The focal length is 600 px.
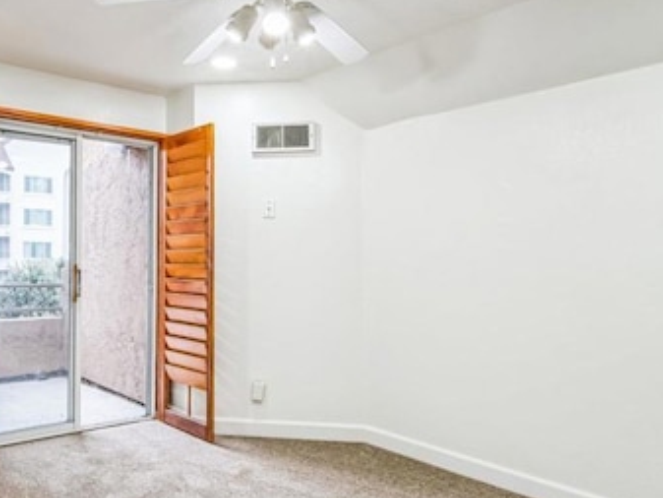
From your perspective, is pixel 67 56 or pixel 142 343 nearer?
pixel 67 56

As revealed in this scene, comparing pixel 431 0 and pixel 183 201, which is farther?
pixel 183 201

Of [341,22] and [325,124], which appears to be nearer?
[341,22]

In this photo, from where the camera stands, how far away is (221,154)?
4.21 m

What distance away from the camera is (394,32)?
3.34 meters

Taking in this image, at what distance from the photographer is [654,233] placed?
2890 mm

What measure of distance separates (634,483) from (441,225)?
1.67 m

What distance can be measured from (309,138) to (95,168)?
248 centimetres

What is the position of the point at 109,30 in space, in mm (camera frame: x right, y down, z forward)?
(-1182, -1144, 3212)

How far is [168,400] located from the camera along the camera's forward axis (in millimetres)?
4329

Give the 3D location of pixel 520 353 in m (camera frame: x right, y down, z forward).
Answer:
(0.99, 0.57, 3.32)

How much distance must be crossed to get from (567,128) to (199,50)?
72.1 inches

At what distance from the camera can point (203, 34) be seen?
3.31 m

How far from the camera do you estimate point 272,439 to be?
398cm

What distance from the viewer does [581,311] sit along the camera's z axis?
3.10m

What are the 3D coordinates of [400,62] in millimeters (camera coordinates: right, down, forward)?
(365, -1033, 3595)

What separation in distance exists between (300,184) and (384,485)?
2022 mm

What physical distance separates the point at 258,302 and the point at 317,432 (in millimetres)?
974

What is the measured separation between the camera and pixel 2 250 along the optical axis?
4.30m

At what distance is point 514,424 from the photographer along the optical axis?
3.30 m

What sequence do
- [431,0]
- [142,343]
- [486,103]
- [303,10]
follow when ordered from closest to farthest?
[303,10], [431,0], [486,103], [142,343]

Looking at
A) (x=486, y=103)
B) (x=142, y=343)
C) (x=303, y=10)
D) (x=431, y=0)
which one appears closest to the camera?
(x=303, y=10)

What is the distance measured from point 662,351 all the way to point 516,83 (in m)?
1.50
